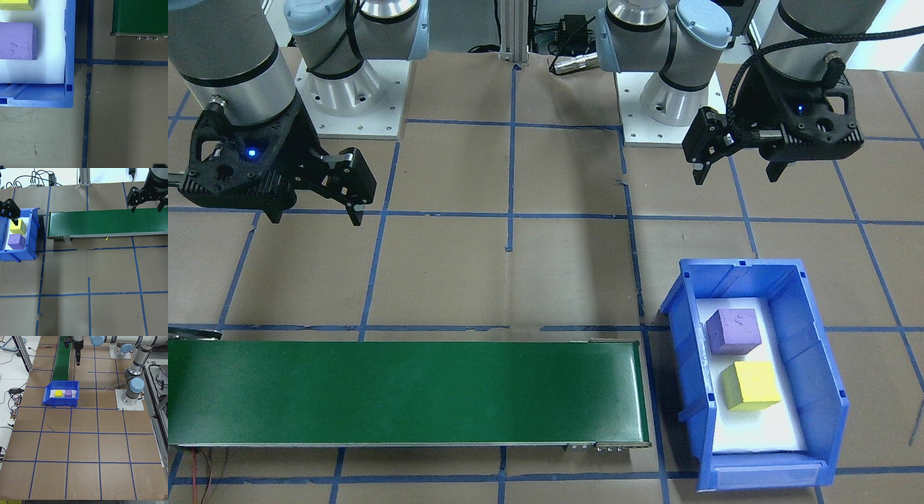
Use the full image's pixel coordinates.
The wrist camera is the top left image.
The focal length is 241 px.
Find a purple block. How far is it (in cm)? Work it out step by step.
Pixel: (15, 40)
Edge pixels: (15, 59), (16, 22)
Apparent size = √((16 - 15)² + (59 - 22)²) = 37 px
Physical size ≈ 5.8 cm
Depth = focal length · physical size / apparent size = 241 · 5.8 / 37 = 37.8 cm
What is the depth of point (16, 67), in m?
0.45
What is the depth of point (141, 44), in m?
0.47
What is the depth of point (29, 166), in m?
0.51
